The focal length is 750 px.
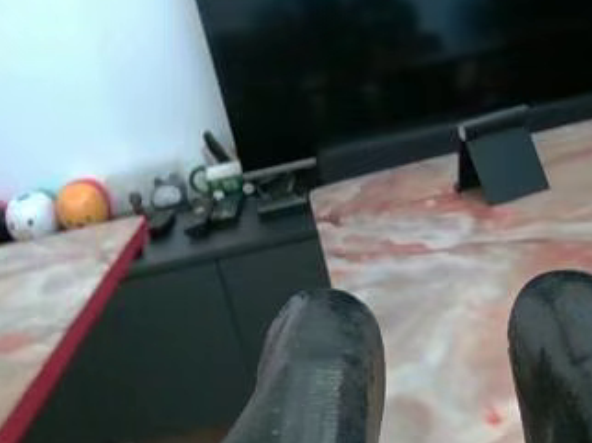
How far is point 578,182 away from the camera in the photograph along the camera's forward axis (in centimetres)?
69.3

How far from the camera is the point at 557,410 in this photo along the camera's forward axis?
0.248 feet

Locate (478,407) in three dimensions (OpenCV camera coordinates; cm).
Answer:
(9.6, 9.8, 37.8)

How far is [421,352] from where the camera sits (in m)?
0.454

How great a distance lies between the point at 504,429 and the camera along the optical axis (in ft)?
1.157

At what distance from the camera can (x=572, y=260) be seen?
0.523 meters

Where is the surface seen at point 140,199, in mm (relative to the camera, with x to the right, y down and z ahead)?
(-339, -44, 1710)

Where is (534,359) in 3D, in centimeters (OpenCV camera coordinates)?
(2.9, 1.7, 8.7)

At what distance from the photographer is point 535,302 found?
0.093m

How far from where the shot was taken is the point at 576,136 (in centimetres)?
85.6

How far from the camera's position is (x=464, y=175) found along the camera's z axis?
74.8cm

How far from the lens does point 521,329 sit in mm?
94
